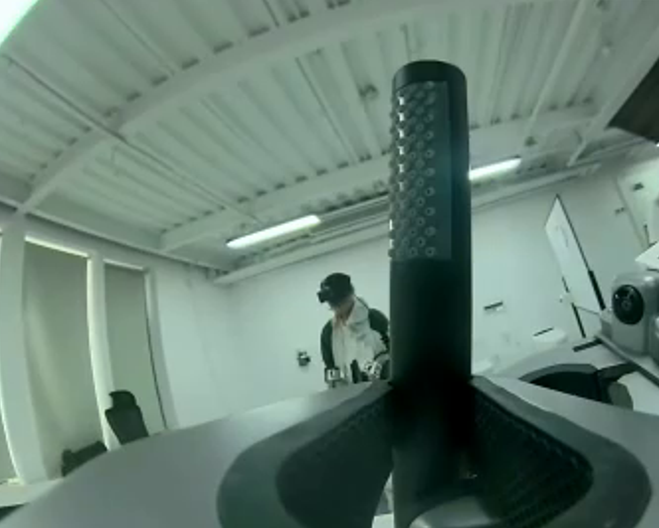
In the real scene, the spot at pixel 236,335 and the spot at pixel 614,182 are separated by 6.66 metres, point to point.
Seen from the camera, the spot at pixel 268,196 lies at a depth of 3.38 metres.
The spot at pixel 319,370 is farther from the camera than the spot at pixel 572,264 by 2.66 metres.
The spot at pixel 236,335 has a depth from the camera of 5.01 metres.
The depth at the spot at pixel 216,194 is 3.21 metres.
